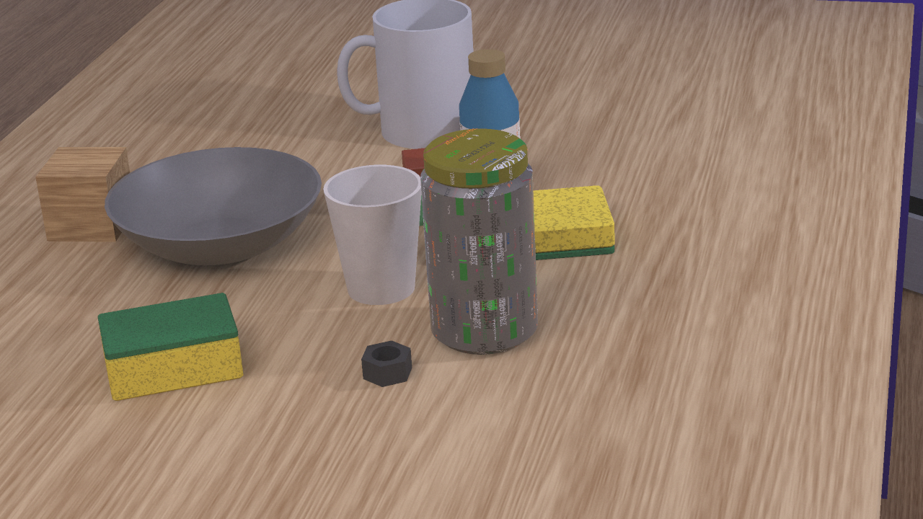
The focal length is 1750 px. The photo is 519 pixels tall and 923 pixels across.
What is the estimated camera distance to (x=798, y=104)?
5.428 feet

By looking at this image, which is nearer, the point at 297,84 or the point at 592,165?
the point at 592,165

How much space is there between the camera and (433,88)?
1.581 metres

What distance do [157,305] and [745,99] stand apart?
2.151 ft

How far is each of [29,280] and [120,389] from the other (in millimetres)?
219

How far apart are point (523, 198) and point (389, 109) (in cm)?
40.4

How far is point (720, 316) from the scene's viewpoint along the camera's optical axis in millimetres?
1310

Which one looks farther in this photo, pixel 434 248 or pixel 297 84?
pixel 297 84

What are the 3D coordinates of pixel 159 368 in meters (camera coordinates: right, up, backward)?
(-0.214, -0.077, -1.242)

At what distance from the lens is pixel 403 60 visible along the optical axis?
61.87 inches

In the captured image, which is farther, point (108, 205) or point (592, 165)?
point (592, 165)

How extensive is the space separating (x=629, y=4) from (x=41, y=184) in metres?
0.743

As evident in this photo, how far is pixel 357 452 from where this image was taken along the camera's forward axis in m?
1.173

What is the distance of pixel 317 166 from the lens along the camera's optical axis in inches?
62.47

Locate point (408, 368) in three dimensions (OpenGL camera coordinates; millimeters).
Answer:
(-38, -78, -1253)

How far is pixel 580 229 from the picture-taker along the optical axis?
4.570 feet

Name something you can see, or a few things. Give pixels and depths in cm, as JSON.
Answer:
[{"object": "jar", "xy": [479, 241], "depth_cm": 122.8}, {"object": "nut", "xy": [386, 363], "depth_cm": 124.0}]

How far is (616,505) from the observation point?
110.5cm
